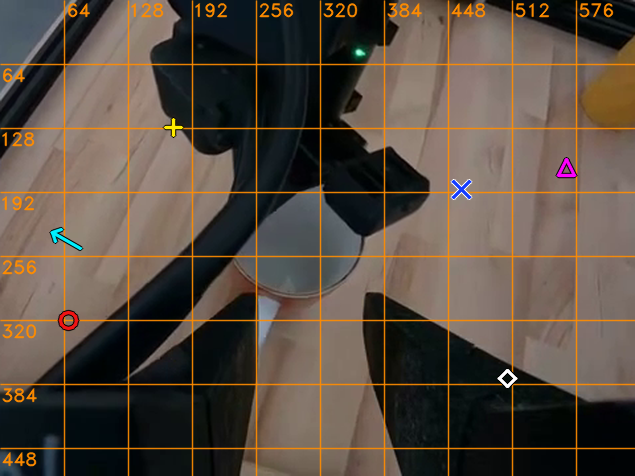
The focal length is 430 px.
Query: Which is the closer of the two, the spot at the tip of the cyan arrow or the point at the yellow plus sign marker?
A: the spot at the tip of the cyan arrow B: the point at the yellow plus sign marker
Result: A
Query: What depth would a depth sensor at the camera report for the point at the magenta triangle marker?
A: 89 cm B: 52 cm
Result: B
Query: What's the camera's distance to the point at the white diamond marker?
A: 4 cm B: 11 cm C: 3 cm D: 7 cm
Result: D
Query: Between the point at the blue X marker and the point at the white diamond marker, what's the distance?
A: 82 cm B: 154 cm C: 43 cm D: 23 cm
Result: C
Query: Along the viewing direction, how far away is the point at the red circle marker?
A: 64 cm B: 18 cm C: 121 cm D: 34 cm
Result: D
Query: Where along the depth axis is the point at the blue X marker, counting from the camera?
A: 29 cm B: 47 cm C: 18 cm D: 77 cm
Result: B
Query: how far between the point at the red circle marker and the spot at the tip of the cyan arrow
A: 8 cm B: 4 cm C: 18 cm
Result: A
